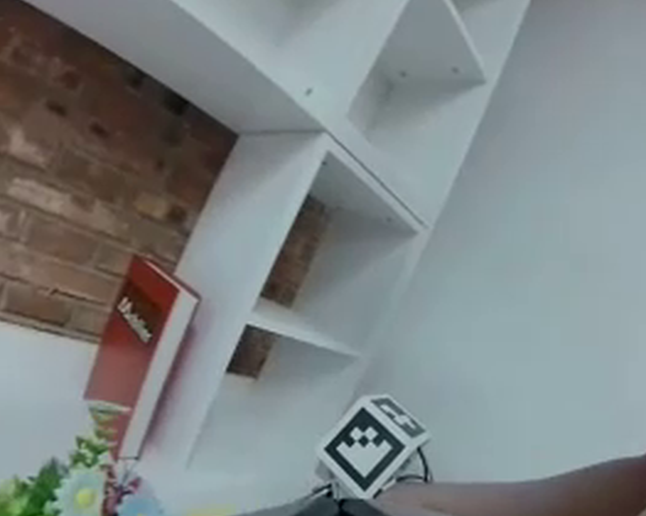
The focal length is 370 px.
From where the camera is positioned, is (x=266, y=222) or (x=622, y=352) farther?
(x=622, y=352)

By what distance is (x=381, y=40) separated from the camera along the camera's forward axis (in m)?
0.491

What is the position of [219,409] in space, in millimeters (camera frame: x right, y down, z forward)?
(-215, 306, 706)

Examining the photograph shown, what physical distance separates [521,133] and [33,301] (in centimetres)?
119.4

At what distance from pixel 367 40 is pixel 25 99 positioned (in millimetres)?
509

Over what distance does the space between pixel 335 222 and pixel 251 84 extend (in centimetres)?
40.5

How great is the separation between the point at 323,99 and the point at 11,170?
0.481 m

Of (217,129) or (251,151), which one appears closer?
(251,151)

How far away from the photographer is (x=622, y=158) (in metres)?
0.756

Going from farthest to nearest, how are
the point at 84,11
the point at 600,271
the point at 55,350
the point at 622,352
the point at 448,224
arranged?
the point at 448,224 → the point at 600,271 → the point at 622,352 → the point at 55,350 → the point at 84,11

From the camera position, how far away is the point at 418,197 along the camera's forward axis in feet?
2.044

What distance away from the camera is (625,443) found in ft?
1.795

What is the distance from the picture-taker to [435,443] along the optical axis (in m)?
0.789

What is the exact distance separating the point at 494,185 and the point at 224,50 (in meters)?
0.806

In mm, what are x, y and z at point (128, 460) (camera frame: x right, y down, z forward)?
(-268, 267, 424)

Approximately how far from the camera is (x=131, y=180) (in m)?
0.612

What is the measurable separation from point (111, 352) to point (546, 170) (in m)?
1.031

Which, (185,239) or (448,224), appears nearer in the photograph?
(185,239)

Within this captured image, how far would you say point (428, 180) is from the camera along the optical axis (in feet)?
2.284

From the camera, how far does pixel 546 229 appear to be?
2.692 ft

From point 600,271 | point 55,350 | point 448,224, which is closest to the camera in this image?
point 55,350

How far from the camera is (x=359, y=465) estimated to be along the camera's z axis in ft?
0.898

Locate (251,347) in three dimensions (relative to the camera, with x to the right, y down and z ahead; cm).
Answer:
(-16.3, 20.1, 81.5)
